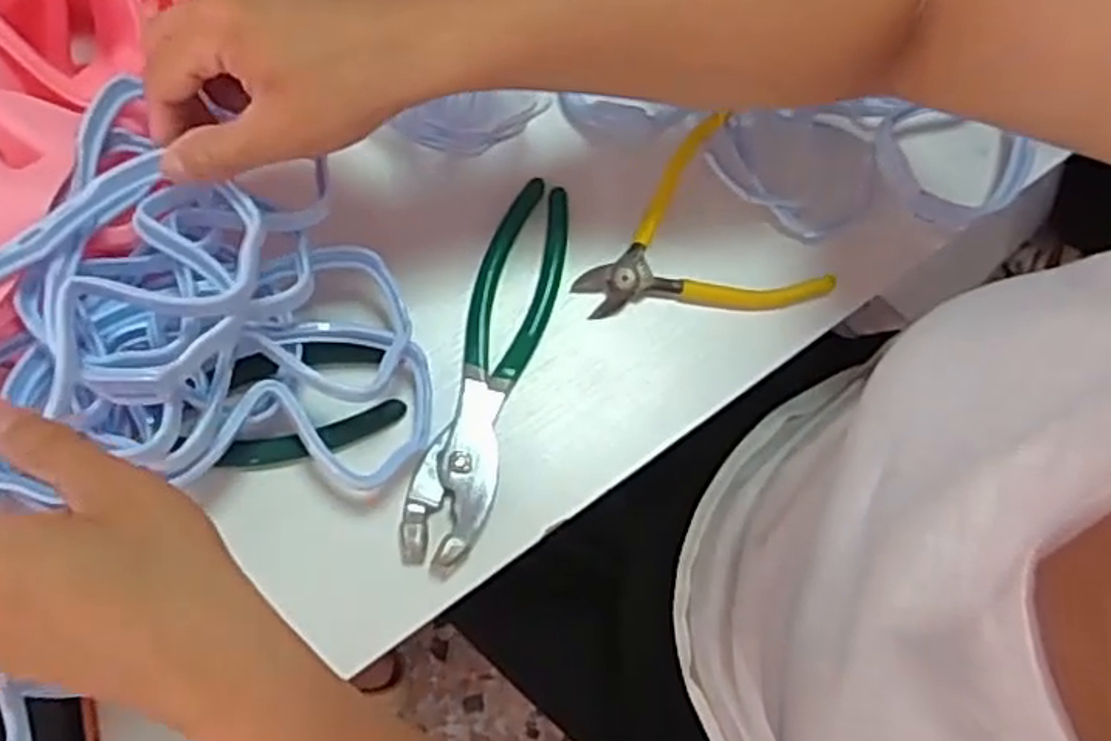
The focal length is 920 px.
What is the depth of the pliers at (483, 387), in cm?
45.9
